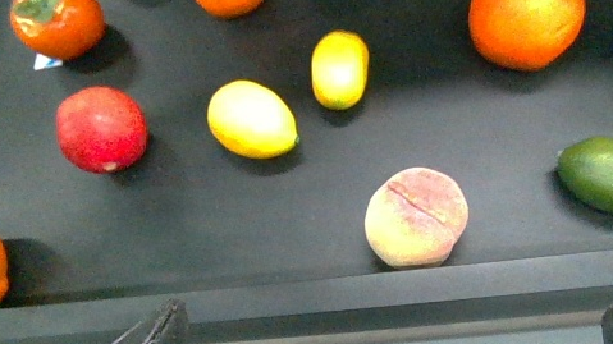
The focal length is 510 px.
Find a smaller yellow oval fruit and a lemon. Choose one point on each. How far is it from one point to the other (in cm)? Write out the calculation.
Smaller yellow oval fruit: pixel (339, 69), depth ≈ 47.4 cm
Lemon: pixel (254, 119), depth ≈ 45.5 cm
Offset in the image plane ≈ 9.1 cm
Depth offset = 47.4 - 45.5 = 1.9 cm
Distance = sqrt(offset in the image plane^2 + depth offset^2) = sqrt(9.1^2 + 1.9^2) = 9.3 cm
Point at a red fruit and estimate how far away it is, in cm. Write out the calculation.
Location: (101, 128)
Edges: (102, 86), (102, 173)
Span in the image = 173 - 86 = 87 px
Physical span ≈ 8.2 cm
Depth = focal length * physical span / span in the image = 510 * 8.2 / 87 = 48.1 cm
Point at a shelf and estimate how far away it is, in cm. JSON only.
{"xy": [477, 148], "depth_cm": 46.5}
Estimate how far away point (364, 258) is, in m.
0.445
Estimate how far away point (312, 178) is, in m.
0.481
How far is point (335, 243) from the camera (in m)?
0.454
